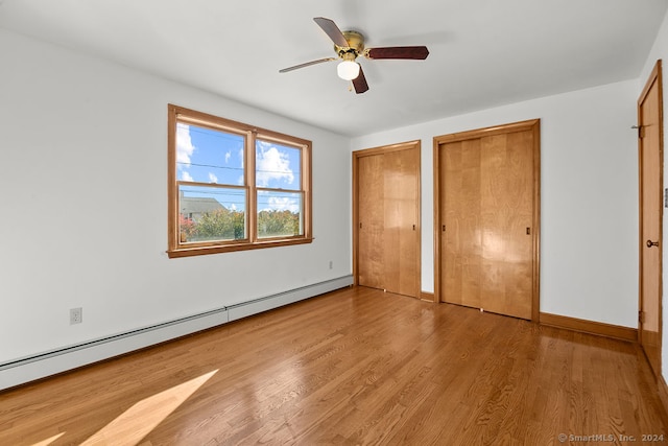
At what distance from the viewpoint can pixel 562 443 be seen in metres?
1.59

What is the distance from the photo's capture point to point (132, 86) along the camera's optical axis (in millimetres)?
2688

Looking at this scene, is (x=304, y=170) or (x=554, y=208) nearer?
(x=554, y=208)

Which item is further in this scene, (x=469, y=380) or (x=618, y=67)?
(x=618, y=67)

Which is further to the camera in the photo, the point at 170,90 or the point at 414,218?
the point at 414,218

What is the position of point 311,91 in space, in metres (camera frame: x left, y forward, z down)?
(0.23, 3.14, -1.36)

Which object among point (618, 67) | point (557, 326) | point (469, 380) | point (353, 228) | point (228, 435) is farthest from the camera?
point (353, 228)

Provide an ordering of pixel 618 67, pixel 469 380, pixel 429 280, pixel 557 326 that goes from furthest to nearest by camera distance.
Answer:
1. pixel 429 280
2. pixel 557 326
3. pixel 618 67
4. pixel 469 380

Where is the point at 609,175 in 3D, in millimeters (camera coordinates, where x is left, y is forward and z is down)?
(-2683, 2955, -458)

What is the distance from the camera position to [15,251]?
7.06 ft

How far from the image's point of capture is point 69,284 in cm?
238

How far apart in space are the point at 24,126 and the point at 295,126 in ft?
8.92

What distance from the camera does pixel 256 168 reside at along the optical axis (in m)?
3.76

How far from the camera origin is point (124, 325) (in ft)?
8.69

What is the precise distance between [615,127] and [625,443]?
8.97ft

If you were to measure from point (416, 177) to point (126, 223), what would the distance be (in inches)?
139

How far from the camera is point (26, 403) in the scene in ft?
6.46

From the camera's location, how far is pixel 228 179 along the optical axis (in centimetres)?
345

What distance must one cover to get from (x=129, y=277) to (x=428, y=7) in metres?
3.12

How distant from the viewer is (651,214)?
242 centimetres

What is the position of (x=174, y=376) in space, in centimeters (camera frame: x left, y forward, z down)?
(120, 229, 116)

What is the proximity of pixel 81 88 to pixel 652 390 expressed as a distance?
4748 millimetres

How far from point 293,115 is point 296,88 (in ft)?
2.90
